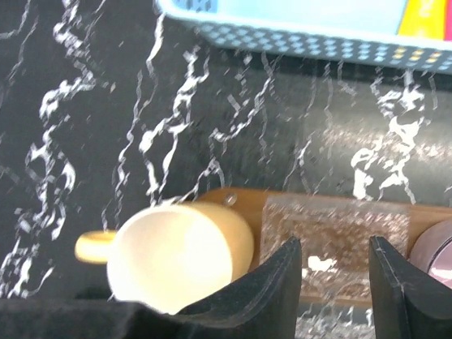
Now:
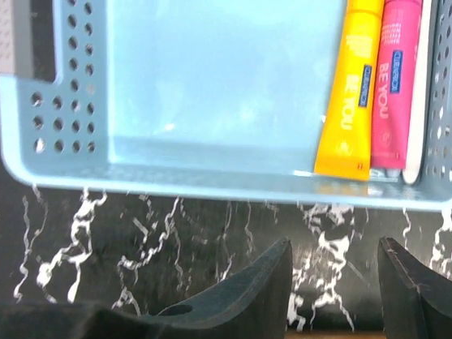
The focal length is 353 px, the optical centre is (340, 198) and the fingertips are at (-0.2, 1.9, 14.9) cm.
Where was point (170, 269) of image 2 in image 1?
[255, 143]
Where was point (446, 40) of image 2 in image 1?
out of view
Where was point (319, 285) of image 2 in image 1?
[387, 166]
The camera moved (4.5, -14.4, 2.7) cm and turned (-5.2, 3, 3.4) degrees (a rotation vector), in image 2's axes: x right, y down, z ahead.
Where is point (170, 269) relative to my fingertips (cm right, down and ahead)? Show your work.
In image 1: (255, 143)
Lens distortion: small
Without the rotation = (255, 143) rotated by (5.2, -3, -3.4) degrees = (229, 114)
Shift in y = 114 - 269 = -155 px
Pixels from centre = 114 - 198 = -84 px
Depth = (focal length * move down - pixels from centre * move ahead) / shift = (353 * (-14.4) - (-84) * 2.7) / (-155) = (-5083.2 - (-226.8)) / (-155) = -4856.4 / (-155) = 31.3 cm
Right of the camera ~ -15.2 cm
Down from the camera ~ 6.4 cm
From the fingertips = (right, down, depth) - fingertips = (-15.2, 6.4, 31.3) - (-0.2, 1.9, 14.9) = (-15.0, 4.5, 16.4) cm
Between the fingers? no
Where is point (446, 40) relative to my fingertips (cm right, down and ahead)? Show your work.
In image 1: out of view, so can't triangulate
Depth ~ 26.1 cm
Right of the camera = (x - centre x) * depth / focal length = (446 - 340) * 26.1 / 353 = 7.8 cm
Down from the camera = (y - centre y) * depth / focal length = (40 - 198) * 26.1 / 353 = -11.7 cm
From the fingertips = (right, down, depth) - fingertips = (7.8, -11.7, 26.1) - (-0.2, 1.9, 14.9) = (8.0, -13.6, 11.2) cm
Between the fingers? no
